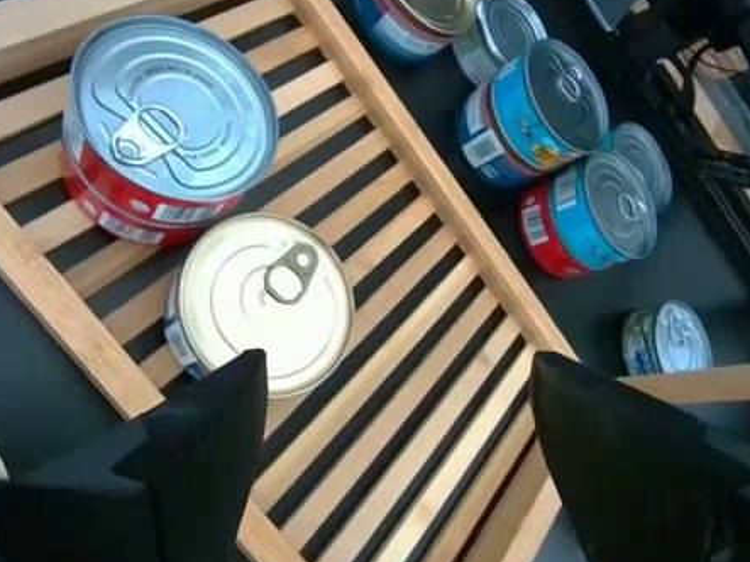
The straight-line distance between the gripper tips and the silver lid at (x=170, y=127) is 0.169 meters.
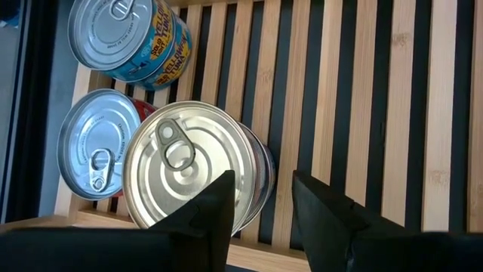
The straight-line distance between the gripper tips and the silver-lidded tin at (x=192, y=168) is 0.056 meters.
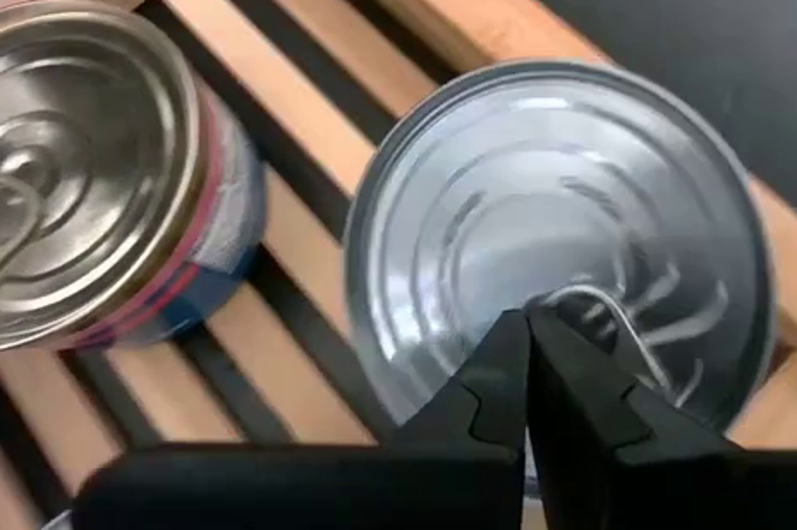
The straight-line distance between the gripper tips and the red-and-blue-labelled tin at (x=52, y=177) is 0.115 meters.
